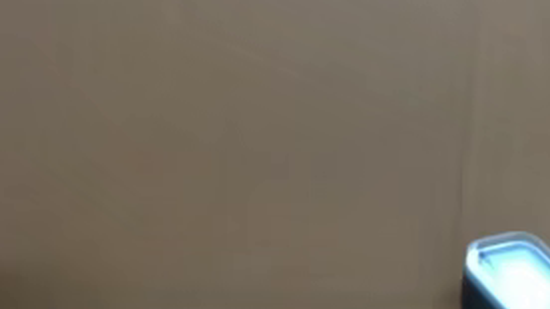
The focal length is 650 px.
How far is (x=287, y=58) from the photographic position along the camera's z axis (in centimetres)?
62.1

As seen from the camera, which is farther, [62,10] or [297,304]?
[297,304]

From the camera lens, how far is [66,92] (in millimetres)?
646

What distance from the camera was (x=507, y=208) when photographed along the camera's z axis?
0.635 meters

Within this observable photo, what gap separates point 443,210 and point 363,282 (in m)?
0.110

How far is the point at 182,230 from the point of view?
668 mm

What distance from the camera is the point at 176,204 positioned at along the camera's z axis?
2.174 ft

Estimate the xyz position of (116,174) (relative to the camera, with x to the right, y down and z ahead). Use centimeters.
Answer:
(-14.7, 1.8, 66.0)

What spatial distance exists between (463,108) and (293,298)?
0.845 ft

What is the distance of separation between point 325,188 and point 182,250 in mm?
154

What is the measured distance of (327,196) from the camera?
64.7 centimetres

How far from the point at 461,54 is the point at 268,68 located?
0.186 m

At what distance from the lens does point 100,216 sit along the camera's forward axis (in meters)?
0.671

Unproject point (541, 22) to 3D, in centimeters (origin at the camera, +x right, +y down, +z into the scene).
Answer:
(25.8, -12.8, 59.1)

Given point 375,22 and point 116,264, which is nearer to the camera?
point 375,22

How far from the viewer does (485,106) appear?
2.015ft

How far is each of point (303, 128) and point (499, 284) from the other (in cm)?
23.4

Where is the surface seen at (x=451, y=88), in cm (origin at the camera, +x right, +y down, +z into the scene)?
(17.2, -6.4, 61.3)

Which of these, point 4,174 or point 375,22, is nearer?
point 375,22

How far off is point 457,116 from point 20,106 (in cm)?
41.1

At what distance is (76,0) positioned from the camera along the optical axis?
62.6 cm
